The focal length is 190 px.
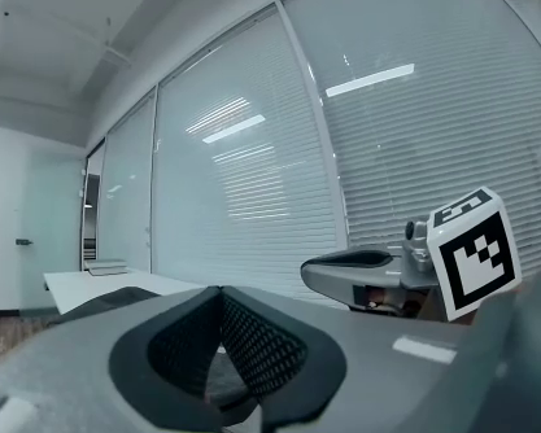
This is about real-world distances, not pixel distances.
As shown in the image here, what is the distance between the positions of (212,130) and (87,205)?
256.7 centimetres

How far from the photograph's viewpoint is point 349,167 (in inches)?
26.61

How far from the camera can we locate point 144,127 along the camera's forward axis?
126.8cm

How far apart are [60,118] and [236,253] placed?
345.5 centimetres

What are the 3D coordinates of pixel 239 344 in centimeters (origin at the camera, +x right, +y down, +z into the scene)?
(-1.3, 6.7, 9.4)

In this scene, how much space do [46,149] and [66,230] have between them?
124.3cm

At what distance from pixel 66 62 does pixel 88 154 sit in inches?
57.91

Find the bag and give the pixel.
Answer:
(110, 302)

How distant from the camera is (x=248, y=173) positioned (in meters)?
0.850

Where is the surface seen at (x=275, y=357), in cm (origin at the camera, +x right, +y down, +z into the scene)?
(0.5, 5.8, 7.5)

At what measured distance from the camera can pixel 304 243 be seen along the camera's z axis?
0.746m

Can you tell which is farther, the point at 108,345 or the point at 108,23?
the point at 108,23

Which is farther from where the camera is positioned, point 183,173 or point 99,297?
point 183,173

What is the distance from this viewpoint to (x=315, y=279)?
20.1 centimetres

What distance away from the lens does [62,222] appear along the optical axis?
175.4 centimetres

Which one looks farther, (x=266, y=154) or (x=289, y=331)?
(x=266, y=154)

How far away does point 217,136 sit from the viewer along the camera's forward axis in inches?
36.69

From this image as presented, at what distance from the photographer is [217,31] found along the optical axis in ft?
3.069
